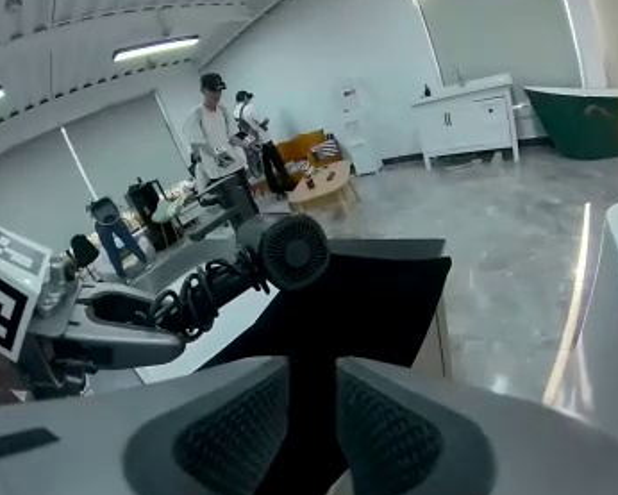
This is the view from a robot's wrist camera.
From the look of it, the dryer at column 279, row 256 is 0.2 m from the camera.
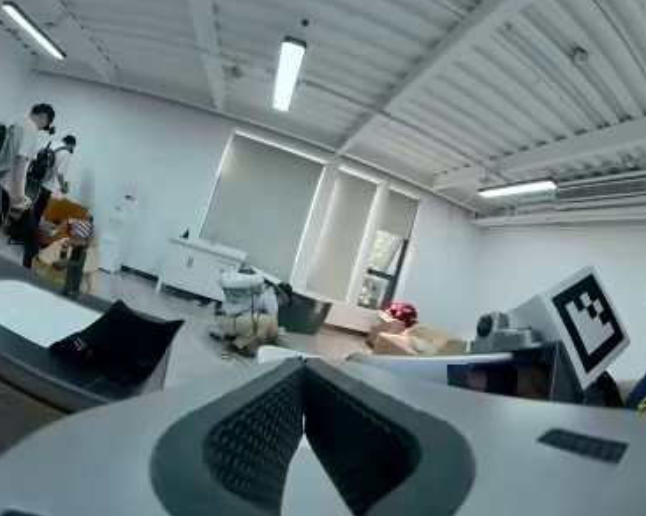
From the look of it, the spot at pixel column 518, row 111 is 2.0 m from the camera.
